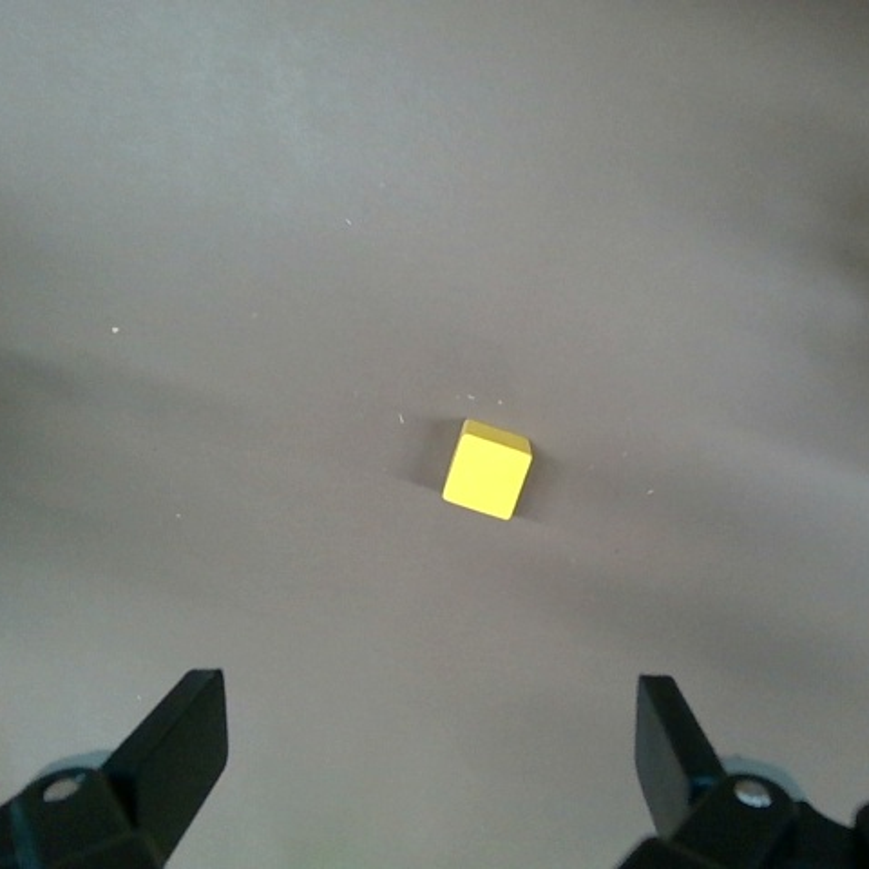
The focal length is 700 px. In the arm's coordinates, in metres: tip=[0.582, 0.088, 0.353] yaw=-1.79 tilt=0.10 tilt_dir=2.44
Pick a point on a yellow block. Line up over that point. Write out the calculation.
Yellow block: pixel (493, 457)
Spot straight below the gripper: (488, 417)
Offset right in the image: about 0.004 m
Offset up in the image: about -0.019 m
Image right, in the arm's axes = (cos(yaw), sin(yaw)) = (cos(-1.79), sin(-1.79)) = (-0.217, -0.976)
Image up, in the arm's axes = (-sin(yaw), cos(yaw)) = (0.976, -0.217)
Move = offset right * image right + offset up * image up = 0.004 * (-0.217, -0.976) + (-0.019) * (0.976, -0.217) = (-0.019, 0.000) m
Goal = tip + move = (0.582, 0.088) + (-0.019, 0.000) = (0.563, 0.088) m
Length of the move = sqrt((-0.019)^2 + 0.000^2) = 0.019 m
Lined up before moving (within 0.02 m)? 0.019 < 0.02, so yes
